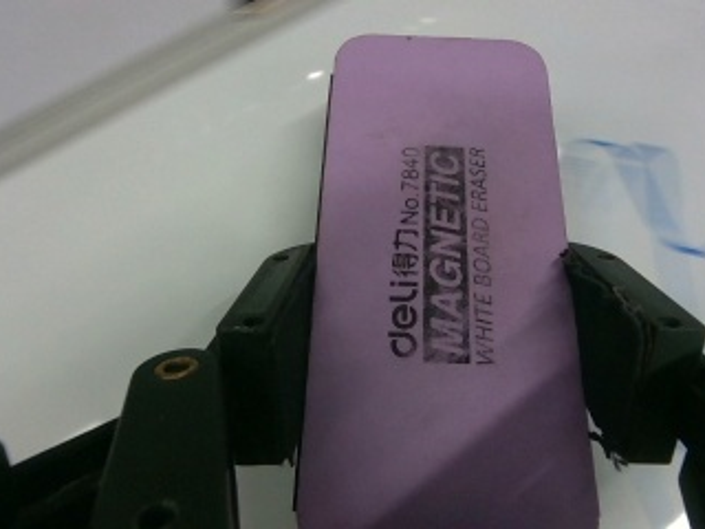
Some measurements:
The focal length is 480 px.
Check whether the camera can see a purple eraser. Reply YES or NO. YES.
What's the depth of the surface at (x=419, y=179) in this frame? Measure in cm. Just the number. 8.9
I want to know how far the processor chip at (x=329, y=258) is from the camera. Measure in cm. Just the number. Can't see any processor chip.
